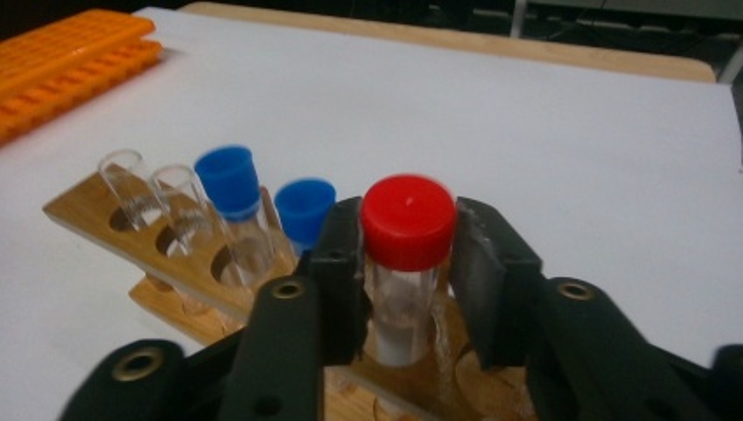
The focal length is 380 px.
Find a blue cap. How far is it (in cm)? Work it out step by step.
Pixel: (225, 171)
Endpoints: (217, 148), (249, 217)
Apparent size = √((249 − 217)² + (217 − 148)²) = 76 px
True size ≈ 2.3 cm
Distance from the camera = focal length × true size ÷ apparent size = 380 × 2.3 ÷ 76 = 11.5 cm
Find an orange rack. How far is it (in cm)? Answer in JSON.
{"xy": [70, 58], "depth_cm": 39.1}
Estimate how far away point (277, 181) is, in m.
0.297
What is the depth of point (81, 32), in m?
0.441
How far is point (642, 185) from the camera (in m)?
0.260
